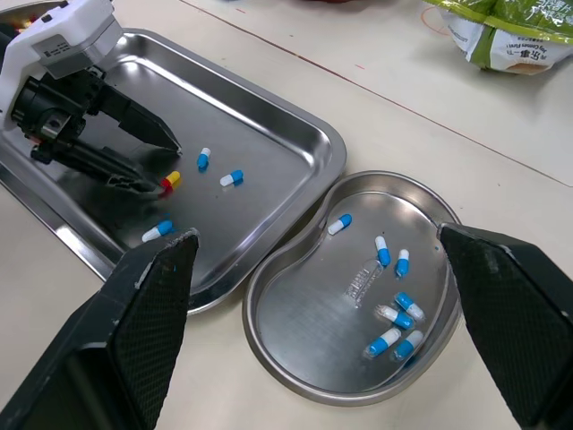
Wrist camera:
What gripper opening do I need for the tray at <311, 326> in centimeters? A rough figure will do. 11 cm.
